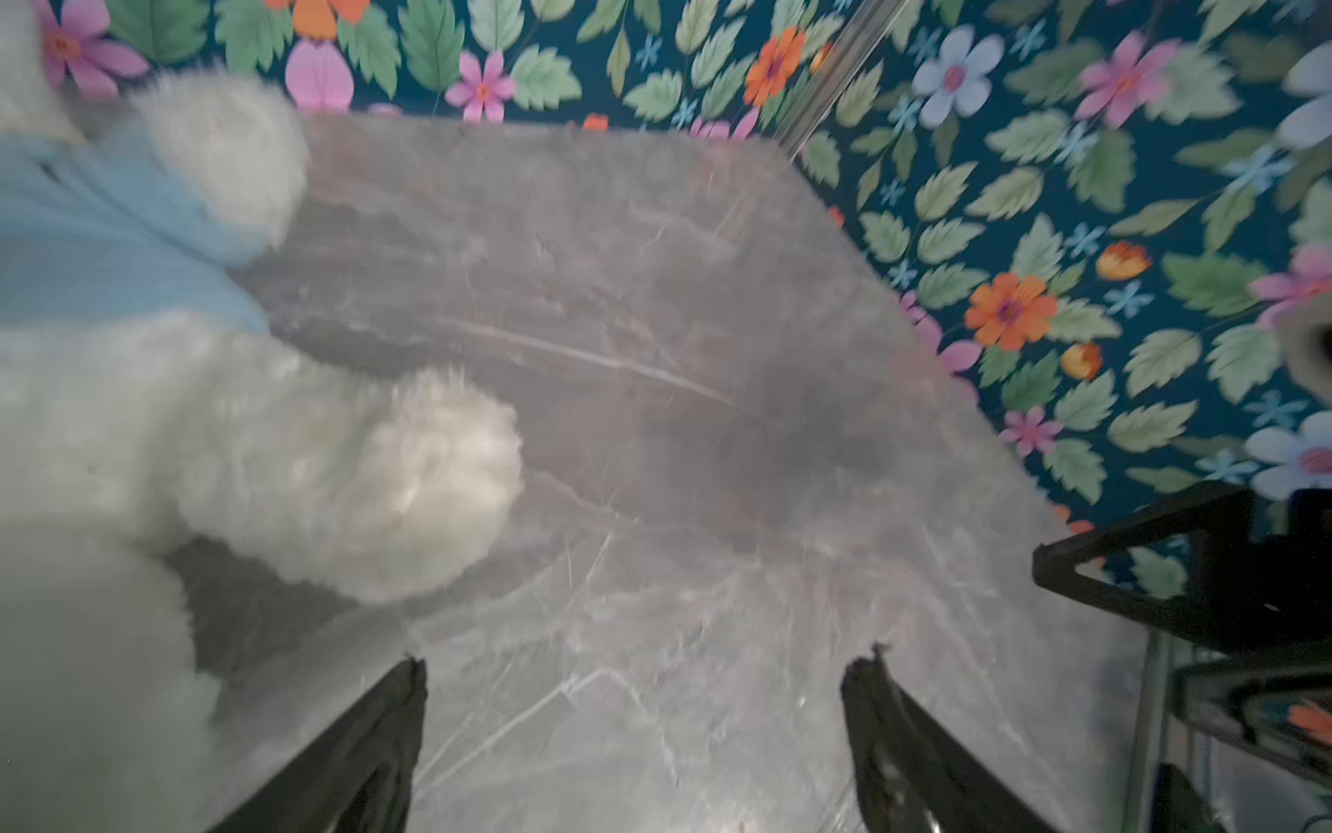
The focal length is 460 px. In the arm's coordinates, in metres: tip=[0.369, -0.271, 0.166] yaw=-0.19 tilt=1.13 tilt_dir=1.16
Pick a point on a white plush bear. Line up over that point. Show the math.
White plush bear: pixel (177, 429)
Where the gripper would land: (500, 730)
Gap right in the image ≈ -0.125 m
Gap up in the image ≈ 0.067 m
Image right, in the arm's axes = (cos(yaw), sin(yaw)) = (cos(-0.19), sin(-0.19)) = (0.982, -0.189)
Image up, in the arm's axes = (-sin(yaw), cos(yaw)) = (0.189, 0.982)
Move = gap right · image right + gap up · image up = -0.125 · (0.982, -0.189) + 0.067 · (0.189, 0.982) = (-0.110, 0.089) m
Goal = tip + move = (0.369, -0.271) + (-0.110, 0.089) = (0.259, -0.182) m
Length of the move = √((-0.110)² + 0.089²) = 0.141 m
Lined up already (within 0.02 m)? 0.141 ≥ 0.02, so no
